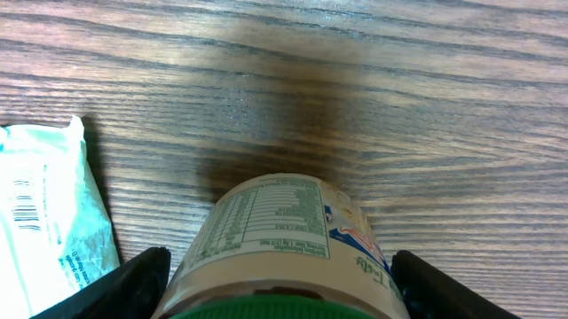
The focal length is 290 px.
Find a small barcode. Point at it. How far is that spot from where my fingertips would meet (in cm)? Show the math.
Where the fingertips would meet: at (280, 263), depth ≈ 9.5 cm
Small barcode: at (24, 208), depth ≈ 10.0 cm
Ahead = object depth − fingertip depth = 10.0 − 9.5 = 0.5 cm
Right of the fingertips ≈ -9.0 cm
Down from the fingertips ≈ -1.7 cm
Distance = √(ahead² + right² + down²) = √(0.5² + (-9.0)² + (-1.7)²) = 9.2 cm
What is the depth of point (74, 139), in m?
0.101
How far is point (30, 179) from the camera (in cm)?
9.8
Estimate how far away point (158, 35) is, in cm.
9.6
